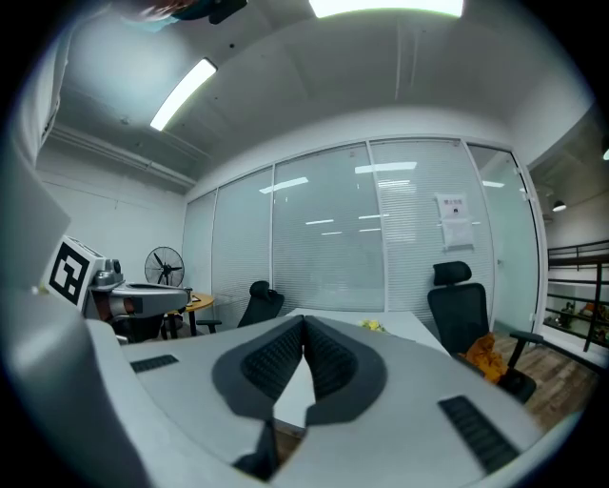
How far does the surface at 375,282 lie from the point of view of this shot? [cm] Maybe 109.7 cm.
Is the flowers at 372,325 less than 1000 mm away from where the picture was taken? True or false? true
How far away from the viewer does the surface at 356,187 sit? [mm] Close to 1254 mm.
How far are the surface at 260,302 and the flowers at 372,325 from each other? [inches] They're about 40.3 in apart.
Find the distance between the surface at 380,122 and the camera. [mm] 1240 mm, roughly.
